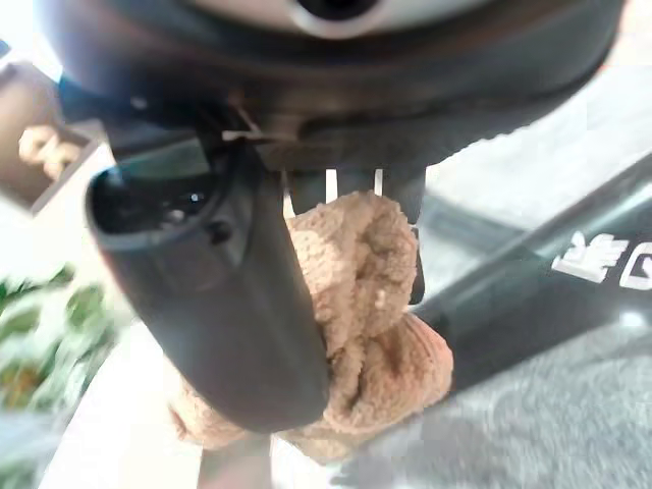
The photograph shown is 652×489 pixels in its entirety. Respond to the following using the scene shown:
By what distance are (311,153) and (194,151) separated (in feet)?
0.080

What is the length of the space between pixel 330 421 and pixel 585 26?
0.348 ft

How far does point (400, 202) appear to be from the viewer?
0.104 m

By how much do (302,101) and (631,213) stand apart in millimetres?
187

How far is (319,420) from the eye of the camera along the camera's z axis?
9.3 centimetres

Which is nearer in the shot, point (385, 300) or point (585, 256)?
point (385, 300)

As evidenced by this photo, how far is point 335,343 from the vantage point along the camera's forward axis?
0.282 feet

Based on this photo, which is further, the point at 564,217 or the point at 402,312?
the point at 564,217

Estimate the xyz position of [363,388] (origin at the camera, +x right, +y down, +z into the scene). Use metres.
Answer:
(0.011, 0.041, 0.092)

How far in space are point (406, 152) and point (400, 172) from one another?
2.8 cm

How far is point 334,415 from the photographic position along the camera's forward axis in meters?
0.093

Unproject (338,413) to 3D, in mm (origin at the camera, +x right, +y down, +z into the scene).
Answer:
(4, 49, 93)

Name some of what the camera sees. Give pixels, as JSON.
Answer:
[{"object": "cloth", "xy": [367, 307]}]

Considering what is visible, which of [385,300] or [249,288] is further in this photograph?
[385,300]

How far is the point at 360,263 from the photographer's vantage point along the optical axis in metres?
0.091

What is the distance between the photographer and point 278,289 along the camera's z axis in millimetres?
66

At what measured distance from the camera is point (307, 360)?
3.10 inches

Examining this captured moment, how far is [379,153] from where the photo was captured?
0.224 feet
